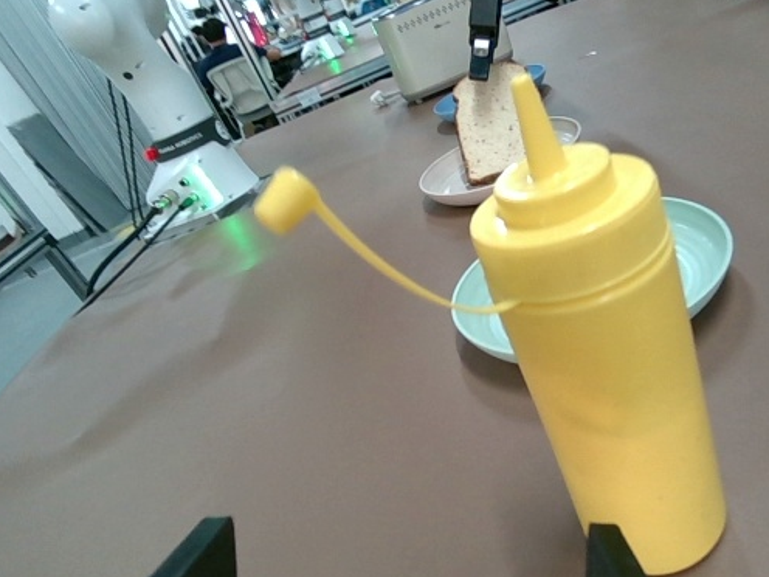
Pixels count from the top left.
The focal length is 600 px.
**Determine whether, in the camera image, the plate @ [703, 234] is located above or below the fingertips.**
In the camera image, the plate @ [703, 234] is above the fingertips.

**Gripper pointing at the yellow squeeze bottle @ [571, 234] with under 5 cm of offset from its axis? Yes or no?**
no

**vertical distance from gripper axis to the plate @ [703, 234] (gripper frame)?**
Shift 8.6 cm up to line up.

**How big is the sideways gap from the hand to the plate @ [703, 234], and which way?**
18.8 cm to the right.

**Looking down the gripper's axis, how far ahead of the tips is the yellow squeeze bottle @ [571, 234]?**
Estimated 1.3 cm.

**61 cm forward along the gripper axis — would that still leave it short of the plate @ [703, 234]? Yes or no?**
no

